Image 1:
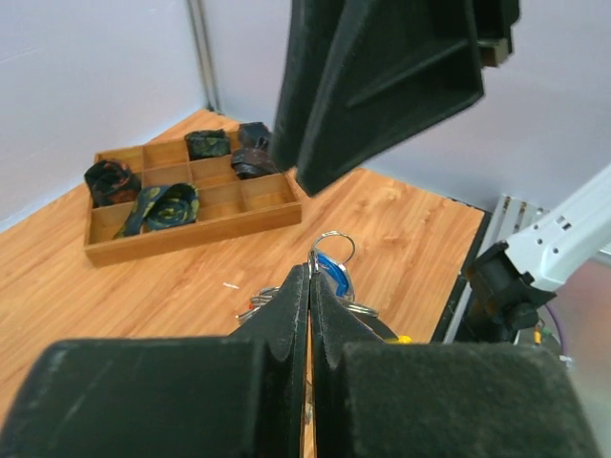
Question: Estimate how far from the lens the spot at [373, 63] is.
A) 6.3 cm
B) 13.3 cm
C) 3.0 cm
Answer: B

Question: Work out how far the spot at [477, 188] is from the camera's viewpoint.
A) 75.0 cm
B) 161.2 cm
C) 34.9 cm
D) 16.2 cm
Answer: A

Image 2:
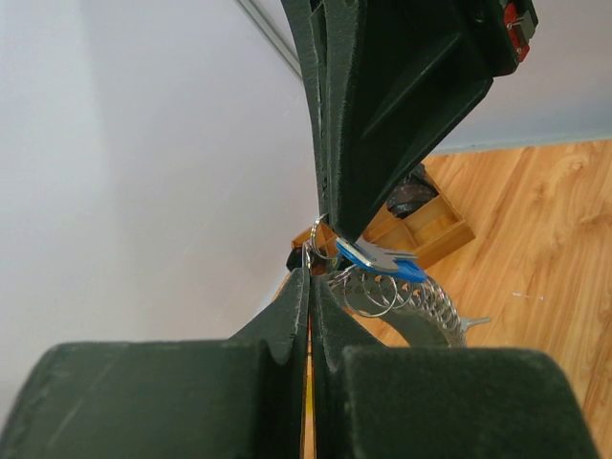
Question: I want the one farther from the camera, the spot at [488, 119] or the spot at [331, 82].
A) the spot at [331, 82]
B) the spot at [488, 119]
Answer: B

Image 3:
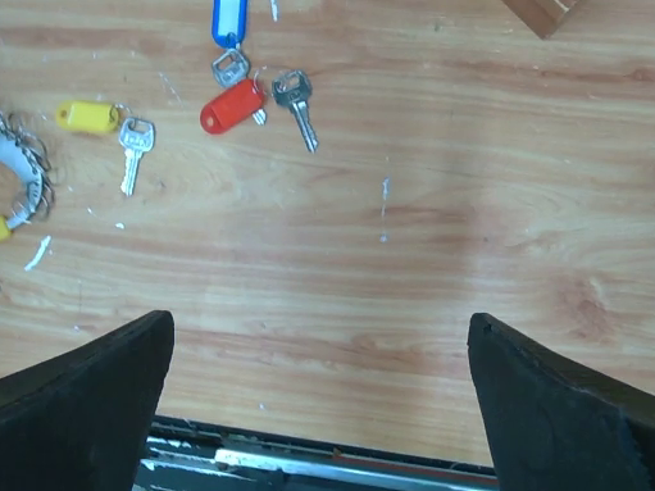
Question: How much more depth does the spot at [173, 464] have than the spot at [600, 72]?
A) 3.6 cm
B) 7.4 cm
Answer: B

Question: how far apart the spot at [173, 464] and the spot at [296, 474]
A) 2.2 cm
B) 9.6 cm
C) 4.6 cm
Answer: B

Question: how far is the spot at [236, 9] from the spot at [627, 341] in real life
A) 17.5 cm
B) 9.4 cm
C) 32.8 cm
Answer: C

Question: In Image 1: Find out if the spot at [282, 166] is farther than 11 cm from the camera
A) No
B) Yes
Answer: B

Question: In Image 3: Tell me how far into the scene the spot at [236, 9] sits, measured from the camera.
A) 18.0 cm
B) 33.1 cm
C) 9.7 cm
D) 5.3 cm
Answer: B

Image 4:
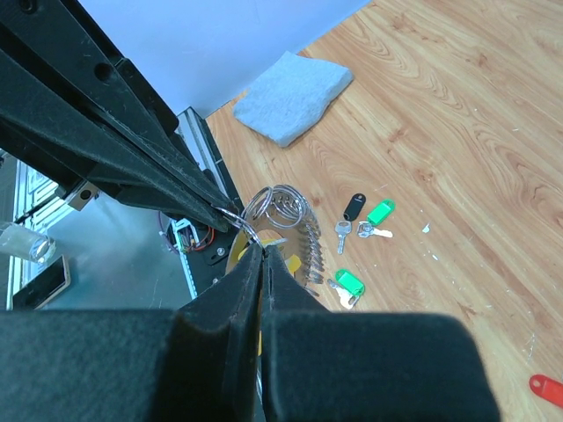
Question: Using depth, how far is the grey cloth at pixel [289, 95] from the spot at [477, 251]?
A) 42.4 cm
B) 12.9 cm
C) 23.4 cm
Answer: A

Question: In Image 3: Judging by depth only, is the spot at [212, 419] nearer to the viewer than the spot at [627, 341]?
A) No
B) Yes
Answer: A

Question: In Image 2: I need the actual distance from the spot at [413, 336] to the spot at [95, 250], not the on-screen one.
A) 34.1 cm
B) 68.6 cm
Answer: B

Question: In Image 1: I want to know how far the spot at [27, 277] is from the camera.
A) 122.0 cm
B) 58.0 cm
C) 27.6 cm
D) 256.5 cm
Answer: B

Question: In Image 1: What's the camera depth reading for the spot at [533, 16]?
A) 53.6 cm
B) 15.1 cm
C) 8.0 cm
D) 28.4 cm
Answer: A

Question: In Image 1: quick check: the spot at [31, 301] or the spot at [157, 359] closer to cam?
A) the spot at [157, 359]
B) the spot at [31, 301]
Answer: A

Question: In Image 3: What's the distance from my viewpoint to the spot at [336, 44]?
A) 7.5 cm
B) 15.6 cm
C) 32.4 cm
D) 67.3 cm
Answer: C

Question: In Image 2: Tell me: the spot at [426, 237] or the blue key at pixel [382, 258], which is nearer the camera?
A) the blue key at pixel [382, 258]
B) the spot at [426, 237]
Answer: A

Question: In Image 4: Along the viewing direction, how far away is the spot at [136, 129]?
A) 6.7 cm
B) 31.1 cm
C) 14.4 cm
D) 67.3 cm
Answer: C

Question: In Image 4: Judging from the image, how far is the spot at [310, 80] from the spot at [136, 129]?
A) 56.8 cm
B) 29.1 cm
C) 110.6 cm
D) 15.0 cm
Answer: A

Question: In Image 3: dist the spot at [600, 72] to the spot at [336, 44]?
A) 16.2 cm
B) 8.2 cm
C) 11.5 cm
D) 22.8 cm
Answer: A

